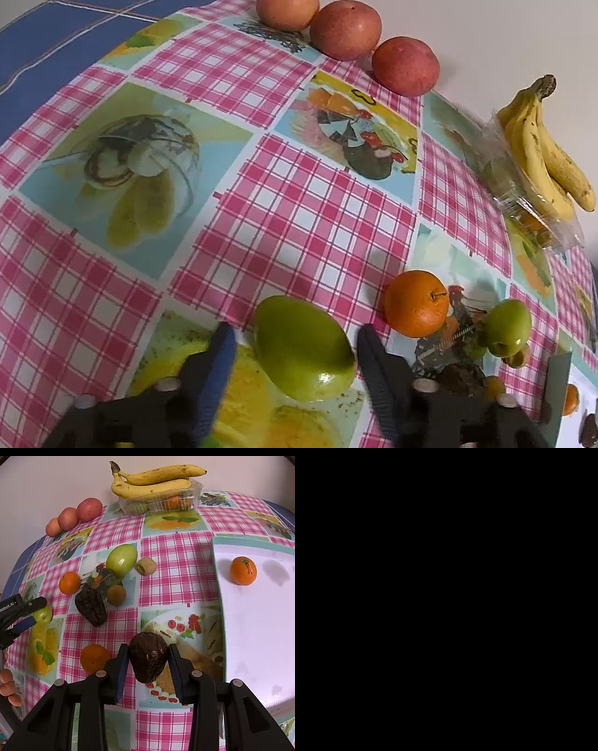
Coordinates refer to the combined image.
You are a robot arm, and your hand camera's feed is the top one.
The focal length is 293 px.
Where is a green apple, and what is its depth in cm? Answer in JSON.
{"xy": [302, 347], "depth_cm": 10.9}
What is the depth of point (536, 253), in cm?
25.8
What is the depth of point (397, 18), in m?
0.265
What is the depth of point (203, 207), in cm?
15.0
